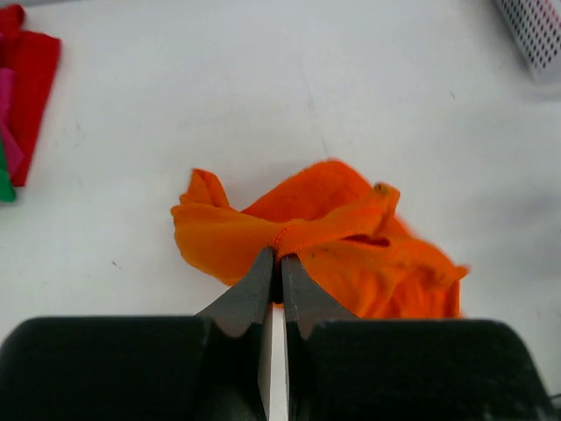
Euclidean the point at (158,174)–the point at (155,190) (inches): 0.9
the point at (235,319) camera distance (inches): 3.0
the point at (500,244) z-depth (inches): 17.6
